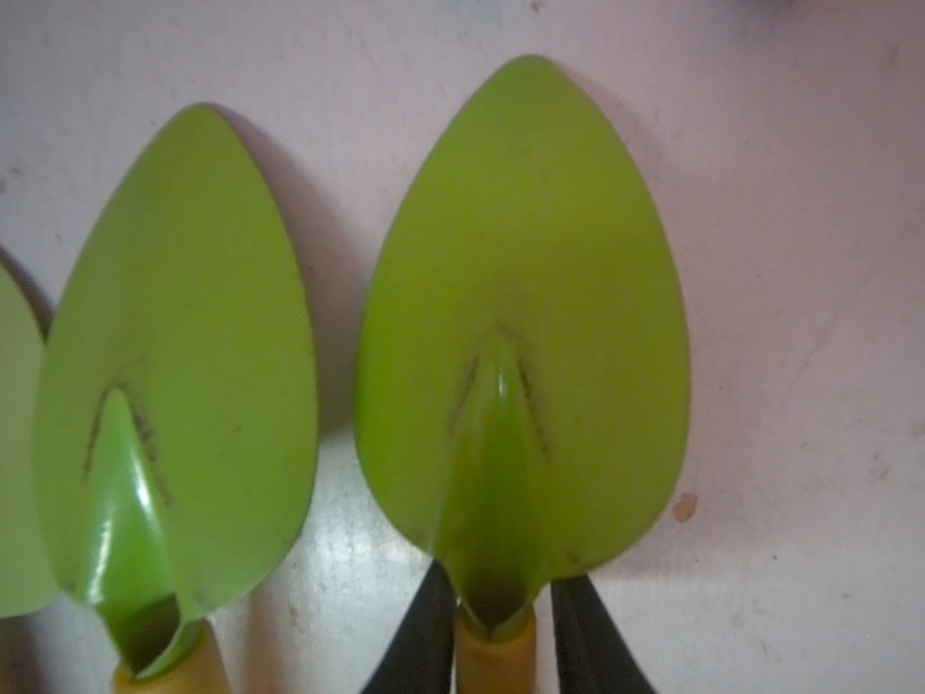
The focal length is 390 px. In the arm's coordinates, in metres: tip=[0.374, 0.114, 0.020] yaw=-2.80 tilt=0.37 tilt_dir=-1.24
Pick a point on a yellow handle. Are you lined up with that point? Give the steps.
Yellow handle: pixel (495, 668)
Where the gripper would land: (504, 568)
Offset right in the picture: about -0.002 m
Offset up in the picture: about -0.005 m
Picture right, in the arm's axes = (cos(yaw), sin(yaw)) = (cos(-2.80), sin(-2.80)) = (-0.942, -0.335)
Picture up, in the arm's axes = (-sin(yaw), cos(yaw)) = (0.335, -0.942)
Move = offset right * picture right + offset up * picture up = -0.002 * (-0.942, -0.335) + (-0.005) * (0.335, -0.942) = (0.000, 0.005) m
Target = tip + move = (0.374, 0.114) + (0.000, 0.005) = (0.374, 0.119) m
Length of the move = sqrt(0.000^2 + 0.005^2) = 0.005 m
Lined up (within 0.02 m)? 0.005 < 0.02, so yes
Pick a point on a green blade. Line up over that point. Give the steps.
Green blade: pixel (488, 499)
Where the gripper would land: (504, 568)
Offset right in the picture: about -0.003 m
Offset up in the picture: about 0.025 m
Picture right, in the arm's axes = (cos(yaw), sin(yaw)) = (cos(-2.80), sin(-2.80)) = (-0.942, -0.335)
Picture up, in the arm's axes = (-sin(yaw), cos(yaw)) = (0.335, -0.942)
Move = offset right * picture right + offset up * picture up = -0.003 * (-0.942, -0.335) + 0.025 * (0.335, -0.942) = (0.011, -0.023) m
Target = tip + move = (0.374, 0.114) + (0.011, -0.023) = (0.385, 0.091) m
Length of the move = sqrt(0.011^2 + (-0.023)^2) = 0.025 m
Lined up already (within 0.02 m)? 0.025 >= 0.02, so no
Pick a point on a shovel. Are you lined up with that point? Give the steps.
Shovel: pixel (176, 437)
Where the gripper would land: (504, 568)
Offset right in the picture: about -0.064 m
Offset up in the picture: about 0.035 m
Picture right, in the arm's axes = (cos(yaw), sin(yaw)) = (cos(-2.80), sin(-2.80)) = (-0.942, -0.335)
Picture up, in the arm's axes = (-sin(yaw), cos(yaw)) = (0.335, -0.942)
Move = offset right * picture right + offset up * picture up = -0.064 * (-0.942, -0.335) + 0.035 * (0.335, -0.942) = (0.072, -0.012) m
Target = tip + move = (0.374, 0.114) + (0.072, -0.012) = (0.446, 0.102) m
Length of the move = sqrt(0.072^2 + (-0.012)^2) = 0.073 m
Lined up (within 0.02 m)? 0.073 >= 0.02, so no
